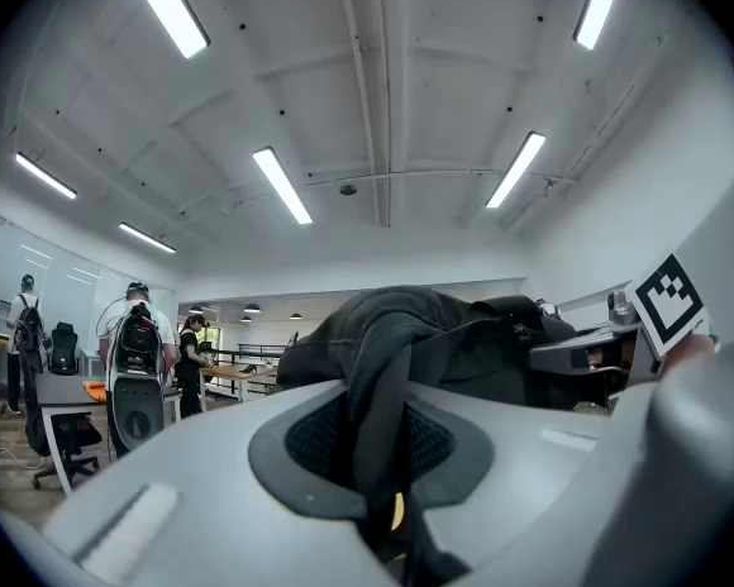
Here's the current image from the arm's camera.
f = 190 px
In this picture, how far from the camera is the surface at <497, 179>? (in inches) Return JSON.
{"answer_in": 97.0}
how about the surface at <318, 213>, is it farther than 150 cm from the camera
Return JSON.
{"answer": true}
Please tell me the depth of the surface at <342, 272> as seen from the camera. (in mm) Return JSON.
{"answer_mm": 3576}
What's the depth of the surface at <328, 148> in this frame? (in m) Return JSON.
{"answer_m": 2.176}
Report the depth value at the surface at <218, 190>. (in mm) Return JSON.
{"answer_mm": 2628}
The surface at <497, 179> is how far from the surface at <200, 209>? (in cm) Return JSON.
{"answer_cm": 556.9}
